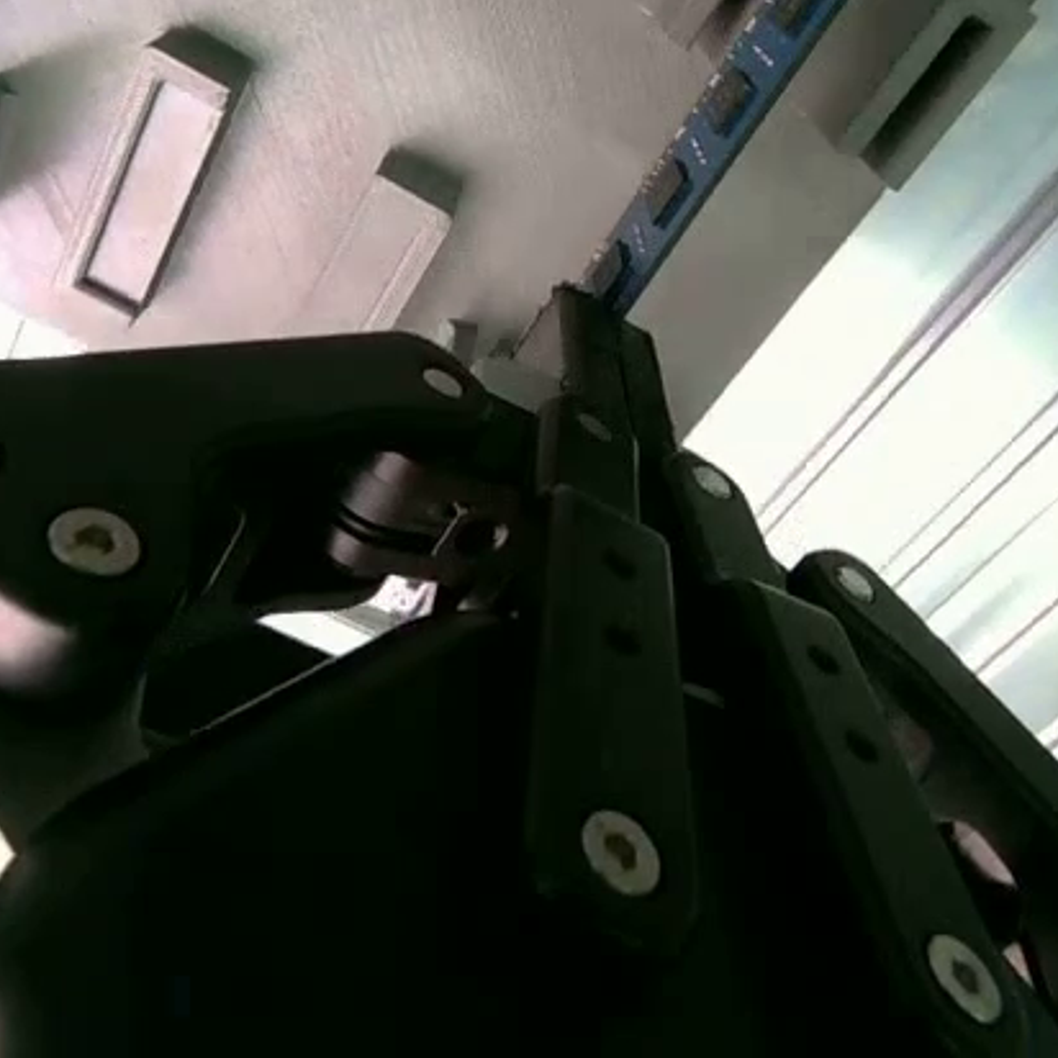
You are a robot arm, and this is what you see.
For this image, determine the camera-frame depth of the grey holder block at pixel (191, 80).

7.3 in

